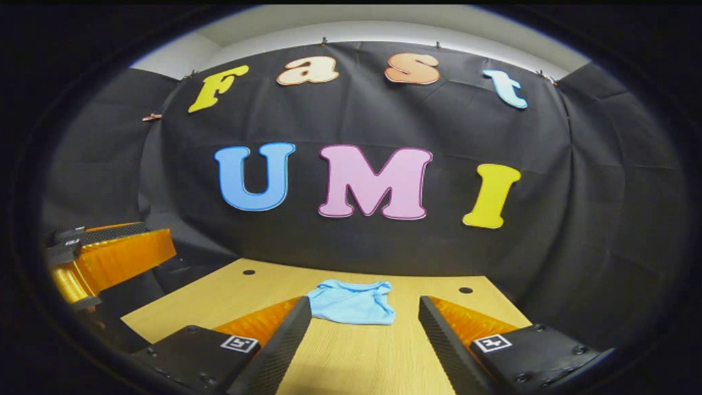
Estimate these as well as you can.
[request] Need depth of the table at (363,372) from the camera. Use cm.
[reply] 26.8
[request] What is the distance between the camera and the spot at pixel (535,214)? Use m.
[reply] 0.565
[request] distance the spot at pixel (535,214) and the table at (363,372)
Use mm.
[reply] 867
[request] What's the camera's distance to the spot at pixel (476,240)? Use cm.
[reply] 65.7
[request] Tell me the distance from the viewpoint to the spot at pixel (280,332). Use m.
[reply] 0.079
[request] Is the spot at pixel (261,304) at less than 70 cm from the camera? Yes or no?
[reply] yes
